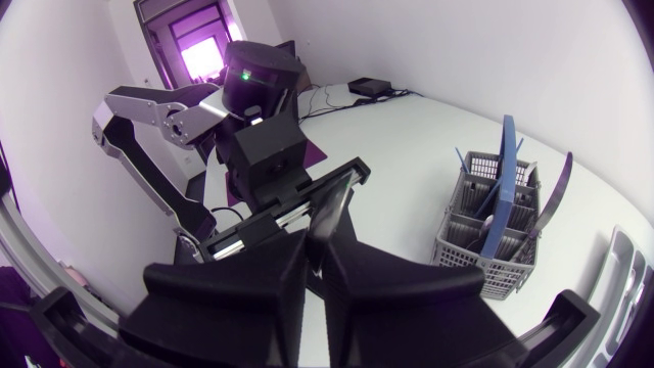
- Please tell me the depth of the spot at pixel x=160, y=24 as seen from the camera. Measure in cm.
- About 286.7 cm.
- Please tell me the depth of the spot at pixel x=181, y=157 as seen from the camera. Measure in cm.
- About 254.8 cm.
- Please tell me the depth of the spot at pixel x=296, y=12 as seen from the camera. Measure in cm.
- About 164.4 cm.
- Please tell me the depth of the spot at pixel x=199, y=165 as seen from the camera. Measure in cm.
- About 270.6 cm.
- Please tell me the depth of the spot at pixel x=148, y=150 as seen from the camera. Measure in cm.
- About 196.7 cm.
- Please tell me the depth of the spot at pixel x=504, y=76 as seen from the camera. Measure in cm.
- About 50.7 cm.
